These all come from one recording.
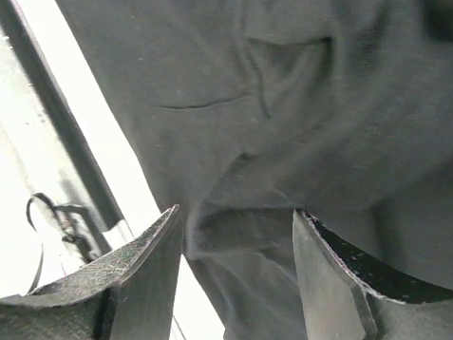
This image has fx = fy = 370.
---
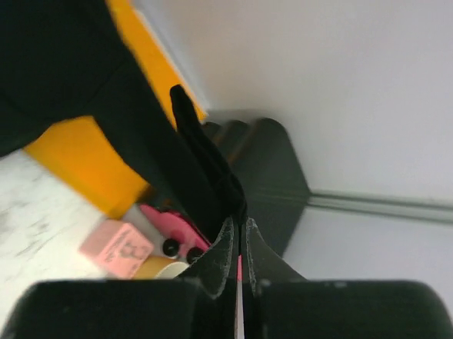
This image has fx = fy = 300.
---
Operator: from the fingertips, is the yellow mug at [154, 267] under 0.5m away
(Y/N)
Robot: Y
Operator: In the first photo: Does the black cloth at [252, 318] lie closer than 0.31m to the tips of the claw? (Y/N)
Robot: Y
